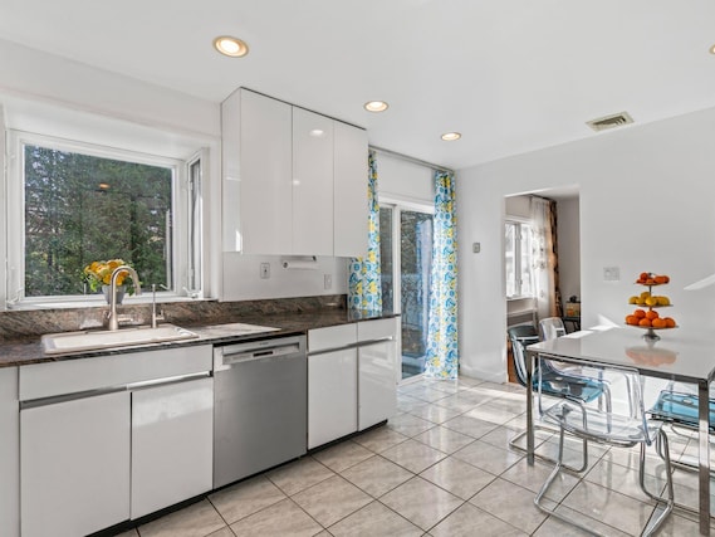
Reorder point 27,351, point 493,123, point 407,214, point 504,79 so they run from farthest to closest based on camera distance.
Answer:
point 407,214
point 493,123
point 504,79
point 27,351

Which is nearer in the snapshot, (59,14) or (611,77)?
(59,14)

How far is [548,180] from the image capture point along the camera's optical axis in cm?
371

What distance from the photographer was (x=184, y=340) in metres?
1.96

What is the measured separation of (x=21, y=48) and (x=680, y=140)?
441 centimetres

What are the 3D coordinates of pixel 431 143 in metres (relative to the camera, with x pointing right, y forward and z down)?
(0.71, 3.58, -1.18)

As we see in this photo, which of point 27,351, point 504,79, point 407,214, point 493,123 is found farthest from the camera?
point 407,214

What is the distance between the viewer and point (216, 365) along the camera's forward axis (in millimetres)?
2047

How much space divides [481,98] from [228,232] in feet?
6.58

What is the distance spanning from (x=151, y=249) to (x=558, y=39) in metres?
2.88

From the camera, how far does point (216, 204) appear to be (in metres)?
2.71

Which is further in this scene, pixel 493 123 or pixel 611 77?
pixel 493 123

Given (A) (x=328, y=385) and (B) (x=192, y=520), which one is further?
(A) (x=328, y=385)

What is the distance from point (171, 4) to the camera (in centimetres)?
171

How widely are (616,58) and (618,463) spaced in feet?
8.12

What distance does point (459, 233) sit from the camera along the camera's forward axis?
4.49m

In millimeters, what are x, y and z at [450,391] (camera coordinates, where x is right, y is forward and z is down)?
(951, 3842, 1256)

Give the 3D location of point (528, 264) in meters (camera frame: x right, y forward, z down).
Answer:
(2.70, 5.92, -0.06)

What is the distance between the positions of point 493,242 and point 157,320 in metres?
3.32

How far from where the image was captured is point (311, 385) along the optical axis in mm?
2453

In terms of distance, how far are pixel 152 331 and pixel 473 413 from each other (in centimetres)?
260

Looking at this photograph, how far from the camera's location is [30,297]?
2.31 metres

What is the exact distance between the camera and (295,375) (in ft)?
7.76
